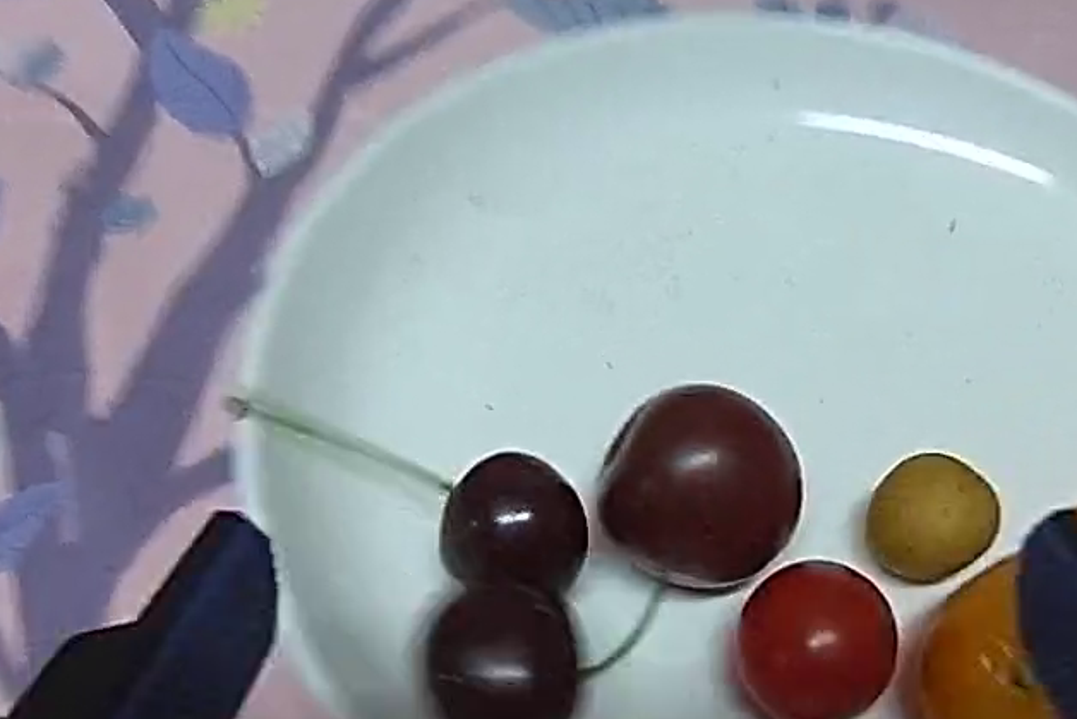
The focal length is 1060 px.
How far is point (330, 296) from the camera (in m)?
0.219
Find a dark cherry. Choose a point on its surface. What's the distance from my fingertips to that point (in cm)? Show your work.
Where the fingertips would meet: at (642, 525), depth: about 13.1 cm
Dark cherry: at (702, 471), depth: about 18.1 cm
Ahead = object depth - fingertip depth = 18.1 - 13.1 = 5.0 cm
Right of the fingertips: about 1.0 cm
Down from the fingertips: about 0.4 cm
Total distance = sqrt(ahead^2 + right^2 + down^2) = sqrt(5.0^2 + 1.0^2 + 0.4^2) = 5.1 cm
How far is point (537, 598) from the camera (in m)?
0.174
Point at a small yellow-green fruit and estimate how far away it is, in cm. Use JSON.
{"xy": [930, 510], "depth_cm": 19.5}
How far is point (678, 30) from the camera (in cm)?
29.2
